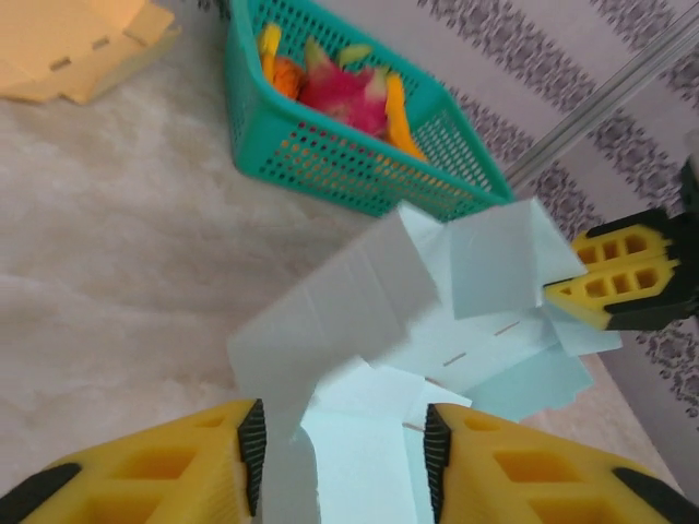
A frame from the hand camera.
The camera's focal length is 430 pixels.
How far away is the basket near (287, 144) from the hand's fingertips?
31.3 centimeters
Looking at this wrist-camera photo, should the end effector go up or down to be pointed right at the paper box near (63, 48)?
Up
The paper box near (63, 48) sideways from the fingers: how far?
23.6 centimeters to the left
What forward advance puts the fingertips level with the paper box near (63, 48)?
32.8 centimeters
